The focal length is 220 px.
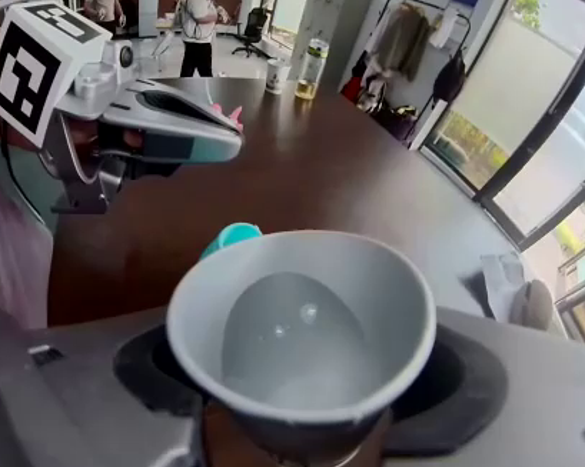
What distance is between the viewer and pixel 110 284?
0.207 metres

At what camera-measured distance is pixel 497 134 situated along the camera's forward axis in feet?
4.895

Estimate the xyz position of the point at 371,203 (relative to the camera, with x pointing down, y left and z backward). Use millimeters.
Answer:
(-52, -144, -376)

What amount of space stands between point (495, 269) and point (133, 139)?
0.565 meters

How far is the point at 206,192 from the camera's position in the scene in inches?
12.10

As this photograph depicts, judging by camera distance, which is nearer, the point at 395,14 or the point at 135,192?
the point at 135,192

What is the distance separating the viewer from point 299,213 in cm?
32.6

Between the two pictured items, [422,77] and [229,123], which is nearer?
[229,123]

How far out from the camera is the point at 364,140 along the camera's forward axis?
1.671 feet

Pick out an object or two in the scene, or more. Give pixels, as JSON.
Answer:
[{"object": "cup", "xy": [301, 337]}]

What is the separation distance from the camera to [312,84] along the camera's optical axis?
0.549 metres

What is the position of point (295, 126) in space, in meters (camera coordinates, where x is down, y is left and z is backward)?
(-0.254, -0.005, -0.469)

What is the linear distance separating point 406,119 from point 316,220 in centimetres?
217.7

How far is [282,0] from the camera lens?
3166 mm

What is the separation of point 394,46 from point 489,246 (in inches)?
83.56

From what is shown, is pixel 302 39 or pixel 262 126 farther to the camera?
pixel 302 39

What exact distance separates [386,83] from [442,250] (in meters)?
2.414

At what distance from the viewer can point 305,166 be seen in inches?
15.40
